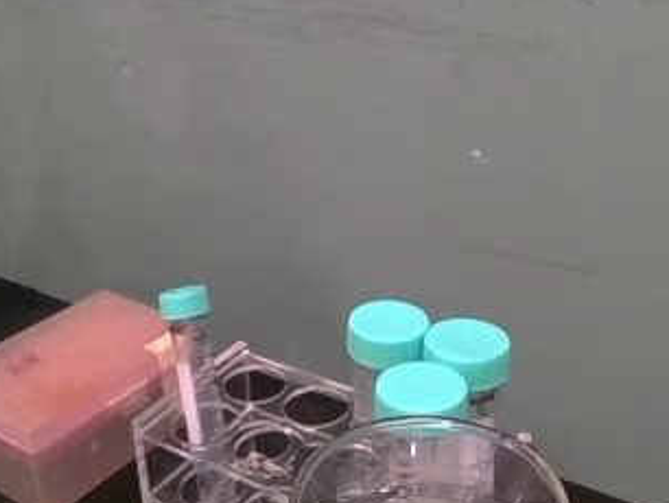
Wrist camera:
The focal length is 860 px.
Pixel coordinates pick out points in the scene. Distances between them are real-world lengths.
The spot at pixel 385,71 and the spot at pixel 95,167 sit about 41.1 cm from each other.
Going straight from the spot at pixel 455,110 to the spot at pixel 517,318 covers 19.0 cm.
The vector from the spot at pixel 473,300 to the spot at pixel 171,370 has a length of 36.5 cm.
